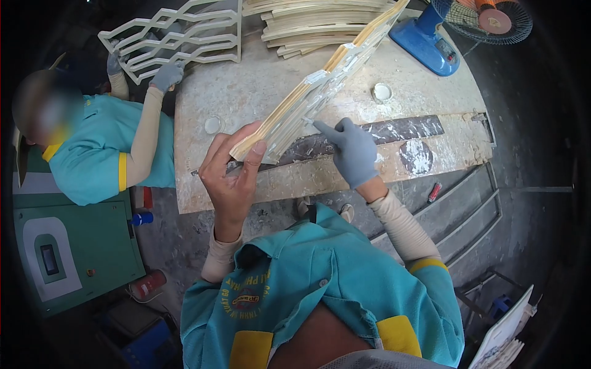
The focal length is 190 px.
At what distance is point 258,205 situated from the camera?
1424 mm

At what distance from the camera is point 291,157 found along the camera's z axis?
53.4cm

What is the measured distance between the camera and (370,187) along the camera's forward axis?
12.80 inches

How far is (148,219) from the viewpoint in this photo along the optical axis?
1.482 m

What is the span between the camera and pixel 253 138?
0.220 m

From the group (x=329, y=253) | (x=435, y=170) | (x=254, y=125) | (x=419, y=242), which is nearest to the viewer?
(x=254, y=125)

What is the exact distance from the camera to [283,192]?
0.525 metres

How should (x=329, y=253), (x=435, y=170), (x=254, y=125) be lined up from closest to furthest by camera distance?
(x=254, y=125), (x=329, y=253), (x=435, y=170)

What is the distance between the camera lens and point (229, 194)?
21.6 centimetres

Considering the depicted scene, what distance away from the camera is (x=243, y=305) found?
0.191 meters

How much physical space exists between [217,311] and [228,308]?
1.5 centimetres

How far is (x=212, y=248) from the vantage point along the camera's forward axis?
0.271 meters

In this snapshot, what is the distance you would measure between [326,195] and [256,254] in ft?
3.786

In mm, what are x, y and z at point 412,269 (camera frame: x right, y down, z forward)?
(226, 161, 302)

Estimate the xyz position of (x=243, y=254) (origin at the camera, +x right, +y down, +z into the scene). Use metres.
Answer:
(-0.080, 0.095, 0.249)

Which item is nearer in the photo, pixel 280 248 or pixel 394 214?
pixel 280 248

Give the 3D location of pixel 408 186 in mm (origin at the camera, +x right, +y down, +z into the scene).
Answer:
(848, -13, 1307)

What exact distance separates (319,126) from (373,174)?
5.57 inches

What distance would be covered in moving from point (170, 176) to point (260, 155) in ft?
2.062

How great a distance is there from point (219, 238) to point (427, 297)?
1.043ft

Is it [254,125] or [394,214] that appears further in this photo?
[394,214]

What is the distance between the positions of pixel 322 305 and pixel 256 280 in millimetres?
93

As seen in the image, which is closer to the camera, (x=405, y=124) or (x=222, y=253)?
(x=222, y=253)
